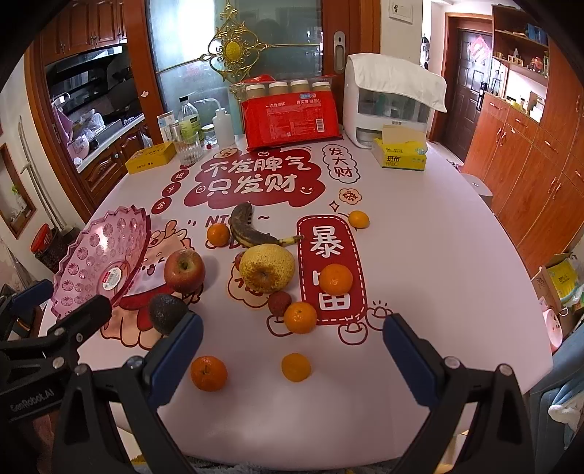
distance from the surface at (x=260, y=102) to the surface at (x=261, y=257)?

485 millimetres

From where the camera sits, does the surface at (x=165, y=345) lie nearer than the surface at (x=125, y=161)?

yes

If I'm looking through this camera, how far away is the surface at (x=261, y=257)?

270 millimetres

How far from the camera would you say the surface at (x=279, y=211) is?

426 millimetres

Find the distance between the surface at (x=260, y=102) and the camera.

512 millimetres

